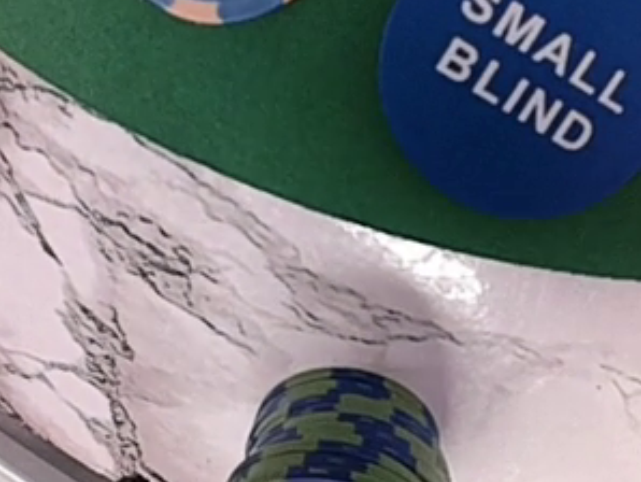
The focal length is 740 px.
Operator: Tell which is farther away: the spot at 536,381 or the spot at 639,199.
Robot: the spot at 536,381
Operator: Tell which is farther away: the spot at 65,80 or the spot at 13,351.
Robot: the spot at 13,351
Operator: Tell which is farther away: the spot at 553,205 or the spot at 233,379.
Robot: the spot at 233,379
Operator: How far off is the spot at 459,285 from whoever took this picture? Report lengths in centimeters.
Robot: about 13.5cm
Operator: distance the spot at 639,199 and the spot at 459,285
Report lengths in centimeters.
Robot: about 3.7cm
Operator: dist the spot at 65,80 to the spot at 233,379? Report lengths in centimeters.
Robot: about 6.9cm
